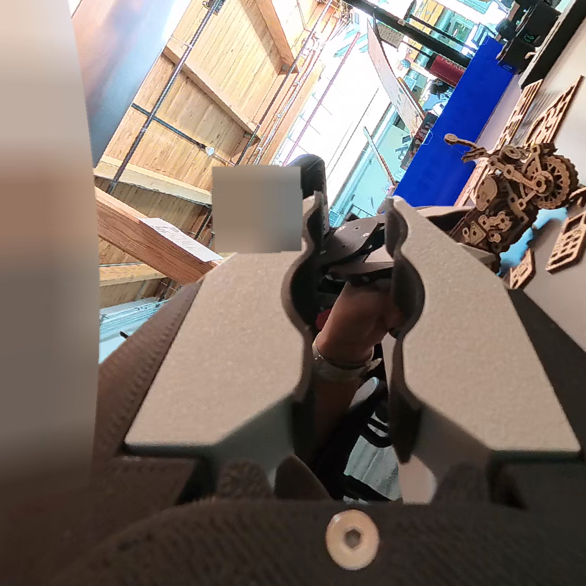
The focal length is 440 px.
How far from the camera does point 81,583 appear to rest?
5.5 cm

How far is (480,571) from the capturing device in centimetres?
4.9

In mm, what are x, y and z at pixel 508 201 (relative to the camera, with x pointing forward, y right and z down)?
(280, 152, -66)

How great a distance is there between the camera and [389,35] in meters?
3.777

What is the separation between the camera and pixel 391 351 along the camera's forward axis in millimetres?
521

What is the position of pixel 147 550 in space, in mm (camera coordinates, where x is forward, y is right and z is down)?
(56, -15, 28)

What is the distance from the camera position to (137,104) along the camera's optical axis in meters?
4.031

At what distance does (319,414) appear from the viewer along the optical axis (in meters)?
0.433

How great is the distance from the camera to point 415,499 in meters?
0.261

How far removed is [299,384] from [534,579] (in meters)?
0.040

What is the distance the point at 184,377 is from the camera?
79 mm

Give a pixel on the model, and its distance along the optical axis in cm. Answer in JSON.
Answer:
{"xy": [517, 195], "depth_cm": 27.2}
